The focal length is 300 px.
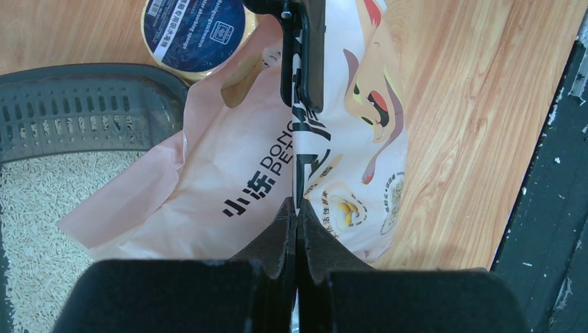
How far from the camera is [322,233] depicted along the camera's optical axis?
99 mm

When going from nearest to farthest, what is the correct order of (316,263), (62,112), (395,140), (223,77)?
(316,263), (223,77), (395,140), (62,112)

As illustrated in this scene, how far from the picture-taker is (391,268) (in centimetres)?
30.8

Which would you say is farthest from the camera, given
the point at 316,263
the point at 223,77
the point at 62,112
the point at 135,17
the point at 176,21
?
the point at 135,17

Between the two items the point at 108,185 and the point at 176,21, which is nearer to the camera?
the point at 108,185

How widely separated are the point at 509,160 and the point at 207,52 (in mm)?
309

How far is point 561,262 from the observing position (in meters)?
0.282

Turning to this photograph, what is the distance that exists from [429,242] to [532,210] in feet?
0.343

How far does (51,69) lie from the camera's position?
253mm

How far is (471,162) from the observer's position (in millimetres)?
294

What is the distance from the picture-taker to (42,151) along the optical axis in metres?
0.249

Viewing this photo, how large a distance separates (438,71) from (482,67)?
0.044 meters

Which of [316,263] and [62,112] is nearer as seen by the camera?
[316,263]

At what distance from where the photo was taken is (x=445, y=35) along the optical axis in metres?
0.300

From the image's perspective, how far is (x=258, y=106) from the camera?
17.4 cm

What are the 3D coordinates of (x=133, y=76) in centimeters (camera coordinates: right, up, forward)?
(-12.9, 7.2, 24.3)

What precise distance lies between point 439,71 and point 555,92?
0.382 feet

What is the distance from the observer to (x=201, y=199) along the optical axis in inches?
6.08

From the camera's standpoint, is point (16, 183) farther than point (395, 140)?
Yes

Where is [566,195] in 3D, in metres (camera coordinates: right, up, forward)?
(0.266, -0.028, 0.284)

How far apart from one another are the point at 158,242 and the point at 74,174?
0.761ft

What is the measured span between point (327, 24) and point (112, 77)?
0.636 ft

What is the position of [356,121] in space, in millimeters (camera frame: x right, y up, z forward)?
(33, 24, 157)
